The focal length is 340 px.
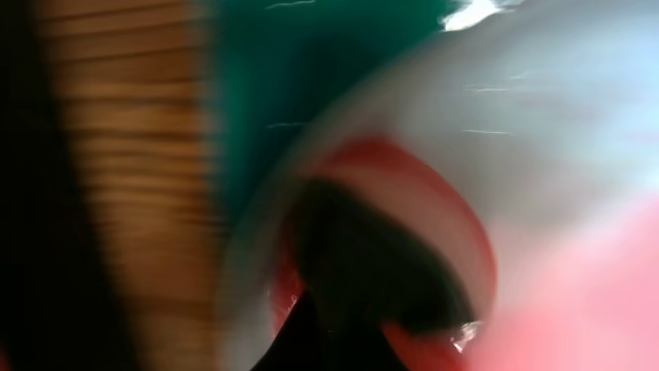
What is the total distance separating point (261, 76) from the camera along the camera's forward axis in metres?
0.087

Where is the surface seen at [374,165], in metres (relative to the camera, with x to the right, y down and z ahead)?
(0.012, -0.006, 0.089)

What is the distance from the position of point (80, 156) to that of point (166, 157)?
28 mm

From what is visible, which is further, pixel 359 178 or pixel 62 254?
pixel 62 254

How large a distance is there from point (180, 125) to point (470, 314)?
0.100 meters

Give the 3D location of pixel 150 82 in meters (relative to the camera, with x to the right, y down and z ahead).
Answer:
(-0.049, -0.028, 0.091)

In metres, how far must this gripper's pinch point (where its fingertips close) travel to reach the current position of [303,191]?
0.033

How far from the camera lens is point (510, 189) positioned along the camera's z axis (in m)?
0.085

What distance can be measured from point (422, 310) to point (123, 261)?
10.1 cm

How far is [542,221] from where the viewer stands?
8.6 cm

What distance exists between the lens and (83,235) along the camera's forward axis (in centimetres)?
11.1

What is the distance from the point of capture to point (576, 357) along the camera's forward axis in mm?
98

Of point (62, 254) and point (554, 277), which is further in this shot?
point (62, 254)

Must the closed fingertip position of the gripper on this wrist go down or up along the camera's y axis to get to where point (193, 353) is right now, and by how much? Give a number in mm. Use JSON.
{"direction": "down", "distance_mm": 30}

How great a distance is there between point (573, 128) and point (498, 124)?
0.65 inches

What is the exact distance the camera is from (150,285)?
0.383ft

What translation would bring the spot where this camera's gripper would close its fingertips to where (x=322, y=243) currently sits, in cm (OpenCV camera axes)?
(-0.1, -1.7, 0.0)

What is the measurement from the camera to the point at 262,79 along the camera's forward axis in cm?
8.8

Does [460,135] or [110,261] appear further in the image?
[110,261]

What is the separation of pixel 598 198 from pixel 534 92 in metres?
0.032

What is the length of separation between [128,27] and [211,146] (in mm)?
37

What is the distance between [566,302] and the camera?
0.093m

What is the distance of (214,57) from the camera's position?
0.285ft

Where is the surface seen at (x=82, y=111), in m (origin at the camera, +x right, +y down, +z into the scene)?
(-0.072, -0.022, 0.096)

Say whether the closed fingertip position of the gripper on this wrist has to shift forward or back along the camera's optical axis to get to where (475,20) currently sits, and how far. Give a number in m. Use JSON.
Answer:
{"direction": "back", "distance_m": 0.023}
